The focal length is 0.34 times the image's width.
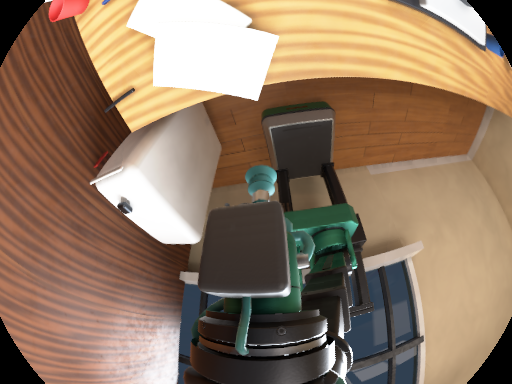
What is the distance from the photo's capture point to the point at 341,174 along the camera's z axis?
149.2 cm

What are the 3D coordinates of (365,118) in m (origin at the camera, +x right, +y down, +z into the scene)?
(0.881, -0.591, 1.098)

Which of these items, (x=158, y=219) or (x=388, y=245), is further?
(x=388, y=245)

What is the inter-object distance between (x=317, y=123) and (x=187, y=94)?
800mm

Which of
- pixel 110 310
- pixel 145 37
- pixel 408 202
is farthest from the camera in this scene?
pixel 408 202

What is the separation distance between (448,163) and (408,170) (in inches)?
33.60

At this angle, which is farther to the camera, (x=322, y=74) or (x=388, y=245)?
(x=388, y=245)

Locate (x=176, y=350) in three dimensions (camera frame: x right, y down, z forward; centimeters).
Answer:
(-53.4, 106.4, 71.0)

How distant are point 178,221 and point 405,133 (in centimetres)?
194.2

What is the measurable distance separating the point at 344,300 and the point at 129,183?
64.8cm

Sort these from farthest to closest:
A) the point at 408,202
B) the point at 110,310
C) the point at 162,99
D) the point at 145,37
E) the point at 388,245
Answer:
1. the point at 408,202
2. the point at 388,245
3. the point at 110,310
4. the point at 162,99
5. the point at 145,37

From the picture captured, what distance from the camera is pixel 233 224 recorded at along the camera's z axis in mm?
64

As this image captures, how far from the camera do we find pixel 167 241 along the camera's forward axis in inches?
32.41

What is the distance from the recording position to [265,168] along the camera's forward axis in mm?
126

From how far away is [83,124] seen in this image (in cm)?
44.9

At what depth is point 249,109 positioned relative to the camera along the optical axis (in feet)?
3.676

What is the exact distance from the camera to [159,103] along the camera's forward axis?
1.238 feet

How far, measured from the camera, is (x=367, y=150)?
133.9cm

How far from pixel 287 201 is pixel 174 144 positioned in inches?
28.39

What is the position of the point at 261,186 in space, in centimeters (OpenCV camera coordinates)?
(0.4, -0.4, 12.0)

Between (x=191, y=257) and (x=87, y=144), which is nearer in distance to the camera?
(x=87, y=144)

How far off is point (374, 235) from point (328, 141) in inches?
30.75

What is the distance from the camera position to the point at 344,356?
0.268ft
